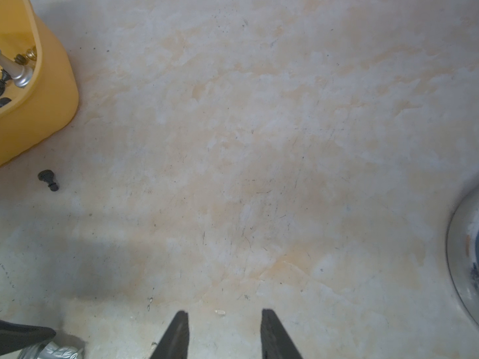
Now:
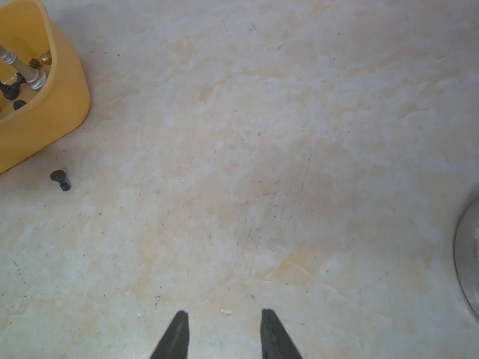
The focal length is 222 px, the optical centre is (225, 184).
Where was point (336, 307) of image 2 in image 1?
[330, 306]
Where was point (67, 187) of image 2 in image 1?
[56, 187]
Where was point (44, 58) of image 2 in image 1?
[31, 53]
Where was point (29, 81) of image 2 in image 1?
[14, 78]
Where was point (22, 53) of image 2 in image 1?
[6, 49]
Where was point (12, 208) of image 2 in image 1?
out of view
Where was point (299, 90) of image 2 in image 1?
[292, 87]
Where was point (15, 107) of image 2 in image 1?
[0, 105]
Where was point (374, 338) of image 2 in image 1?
[368, 336]
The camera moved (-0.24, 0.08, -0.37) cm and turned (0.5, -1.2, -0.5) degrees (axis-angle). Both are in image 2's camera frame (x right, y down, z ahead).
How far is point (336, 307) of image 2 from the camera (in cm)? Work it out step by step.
Same point in image 1: (330, 306)
Lens distortion: small, but non-square pixels can throw off triangulation
Depth by eye: about 19.2 cm
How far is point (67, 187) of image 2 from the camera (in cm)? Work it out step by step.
Same point in image 1: (56, 187)
Lens distortion: small
Corrected for the turn = (56, 187) rotated by (-0.5, 1.2, 0.5) degrees = (63, 187)
Disparity in x = 63 - 67 = -4 px, too small to triangulate
Depth by eye: about 27.2 cm
